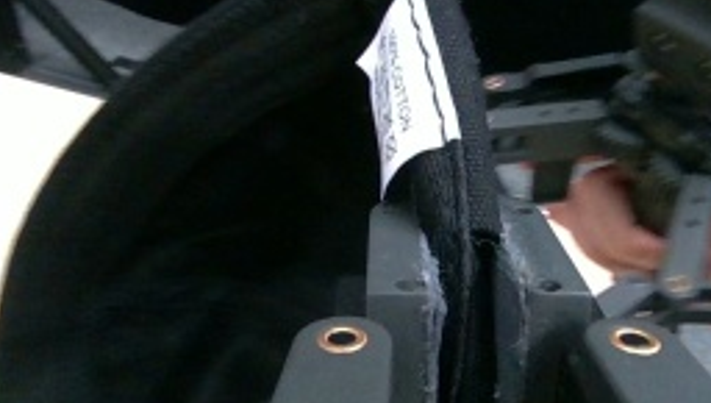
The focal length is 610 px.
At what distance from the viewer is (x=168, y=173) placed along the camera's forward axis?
152mm

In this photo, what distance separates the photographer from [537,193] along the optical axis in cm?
24.5

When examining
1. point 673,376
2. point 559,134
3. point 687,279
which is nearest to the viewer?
point 673,376

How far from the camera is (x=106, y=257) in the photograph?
16.3 centimetres

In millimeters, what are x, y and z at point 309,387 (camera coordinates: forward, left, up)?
(62, 5, -19)

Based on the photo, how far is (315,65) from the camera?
0.136 metres

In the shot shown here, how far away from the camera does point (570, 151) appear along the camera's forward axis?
22.2 cm

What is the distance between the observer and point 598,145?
0.218 m

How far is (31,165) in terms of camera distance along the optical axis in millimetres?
405

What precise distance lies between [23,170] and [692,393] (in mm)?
423

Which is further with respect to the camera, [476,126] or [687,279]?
[687,279]

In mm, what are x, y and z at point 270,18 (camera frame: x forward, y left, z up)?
(124, 17, 37)

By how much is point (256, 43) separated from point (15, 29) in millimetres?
1522

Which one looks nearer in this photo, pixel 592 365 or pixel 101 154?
pixel 592 365

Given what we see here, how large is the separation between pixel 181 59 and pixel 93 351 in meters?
0.085

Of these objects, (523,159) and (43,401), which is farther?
(523,159)

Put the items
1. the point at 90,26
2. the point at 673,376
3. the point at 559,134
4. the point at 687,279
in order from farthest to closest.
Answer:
the point at 90,26 → the point at 559,134 → the point at 687,279 → the point at 673,376

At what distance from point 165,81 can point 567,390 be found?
0.103 metres

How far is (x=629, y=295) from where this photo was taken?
165mm

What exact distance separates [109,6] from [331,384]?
1.734 metres

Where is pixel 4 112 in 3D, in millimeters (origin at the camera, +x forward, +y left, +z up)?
(439, 245, 62)

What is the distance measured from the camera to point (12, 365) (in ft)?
0.527

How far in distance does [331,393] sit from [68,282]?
0.122 meters
